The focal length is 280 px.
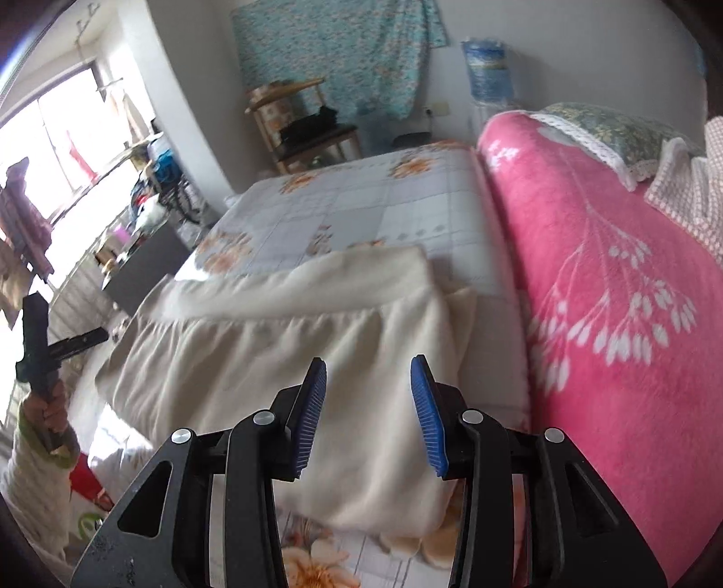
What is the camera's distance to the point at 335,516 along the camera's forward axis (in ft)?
0.460

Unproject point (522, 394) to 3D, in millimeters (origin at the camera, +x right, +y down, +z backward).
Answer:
(118, 74, -179)

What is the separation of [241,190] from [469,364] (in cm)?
179.5

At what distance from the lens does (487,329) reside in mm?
214

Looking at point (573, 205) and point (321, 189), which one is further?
point (321, 189)

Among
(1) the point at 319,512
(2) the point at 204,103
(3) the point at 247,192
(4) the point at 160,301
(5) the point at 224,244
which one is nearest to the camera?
(1) the point at 319,512

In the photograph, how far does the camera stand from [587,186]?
0.267 metres

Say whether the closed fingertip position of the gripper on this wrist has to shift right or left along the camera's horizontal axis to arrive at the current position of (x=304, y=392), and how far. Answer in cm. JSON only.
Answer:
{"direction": "left", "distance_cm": 2.3}

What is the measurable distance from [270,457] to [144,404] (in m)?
0.335

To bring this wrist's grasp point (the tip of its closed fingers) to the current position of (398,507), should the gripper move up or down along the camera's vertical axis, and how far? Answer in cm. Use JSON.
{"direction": "down", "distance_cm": 9.2}

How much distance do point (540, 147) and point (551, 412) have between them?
40.7 centimetres

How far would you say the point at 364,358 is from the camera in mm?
221

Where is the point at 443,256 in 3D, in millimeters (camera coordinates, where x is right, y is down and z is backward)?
(82, -44, -293)

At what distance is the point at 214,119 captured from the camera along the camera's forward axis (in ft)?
4.187

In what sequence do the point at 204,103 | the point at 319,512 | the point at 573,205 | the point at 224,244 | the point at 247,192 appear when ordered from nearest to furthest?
the point at 319,512 < the point at 573,205 < the point at 224,244 < the point at 247,192 < the point at 204,103

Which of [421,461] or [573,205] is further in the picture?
[573,205]

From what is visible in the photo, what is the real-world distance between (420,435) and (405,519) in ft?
0.186

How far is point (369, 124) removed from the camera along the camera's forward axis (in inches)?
61.46

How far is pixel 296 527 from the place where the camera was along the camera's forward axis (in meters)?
0.146

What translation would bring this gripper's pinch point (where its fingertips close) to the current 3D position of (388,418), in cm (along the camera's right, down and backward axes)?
(1.3, 4.8, -5.1)

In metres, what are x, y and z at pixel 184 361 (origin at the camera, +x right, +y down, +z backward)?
(-0.193, 0.067, -0.241)

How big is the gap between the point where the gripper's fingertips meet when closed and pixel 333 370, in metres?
0.096

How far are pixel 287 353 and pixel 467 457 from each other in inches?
7.89

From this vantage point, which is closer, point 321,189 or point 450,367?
point 450,367

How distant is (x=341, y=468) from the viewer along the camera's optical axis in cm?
16.4

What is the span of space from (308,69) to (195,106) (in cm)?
76.6

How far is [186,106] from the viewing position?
1.076 m
